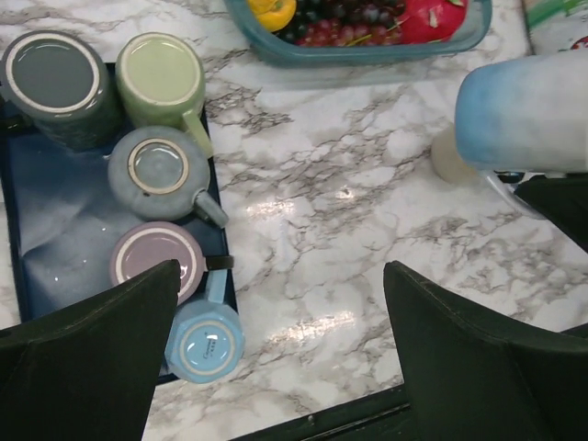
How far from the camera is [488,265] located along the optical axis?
1.827ft

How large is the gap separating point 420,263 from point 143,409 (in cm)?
46.3

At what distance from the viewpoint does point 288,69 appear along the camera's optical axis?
47.8 centimetres

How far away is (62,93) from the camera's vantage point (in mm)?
314

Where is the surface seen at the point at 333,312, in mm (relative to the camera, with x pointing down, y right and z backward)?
(115, 49, -471)

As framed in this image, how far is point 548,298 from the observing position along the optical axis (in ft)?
1.94

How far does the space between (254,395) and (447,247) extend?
1.121 ft

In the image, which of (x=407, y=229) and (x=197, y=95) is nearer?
(x=197, y=95)

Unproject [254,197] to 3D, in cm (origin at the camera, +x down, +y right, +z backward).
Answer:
(-3.4, -5.2, -45.1)

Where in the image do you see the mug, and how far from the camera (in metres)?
[528, 110], 0.248 metres

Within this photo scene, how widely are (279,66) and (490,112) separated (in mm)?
296

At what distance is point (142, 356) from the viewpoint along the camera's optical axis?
0.11 m

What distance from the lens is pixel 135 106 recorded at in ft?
1.12

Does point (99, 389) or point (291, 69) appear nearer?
point (99, 389)

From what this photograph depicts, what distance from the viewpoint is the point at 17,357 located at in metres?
0.06

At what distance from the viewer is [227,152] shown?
444 millimetres

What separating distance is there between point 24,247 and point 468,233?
0.57 m

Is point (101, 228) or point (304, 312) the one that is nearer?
point (101, 228)
